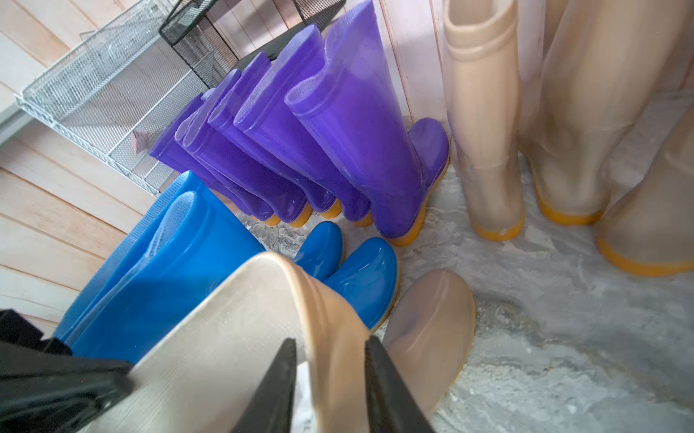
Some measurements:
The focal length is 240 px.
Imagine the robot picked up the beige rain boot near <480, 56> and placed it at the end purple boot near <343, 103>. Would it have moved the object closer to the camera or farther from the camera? farther
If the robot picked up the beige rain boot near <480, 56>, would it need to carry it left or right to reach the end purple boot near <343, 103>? left
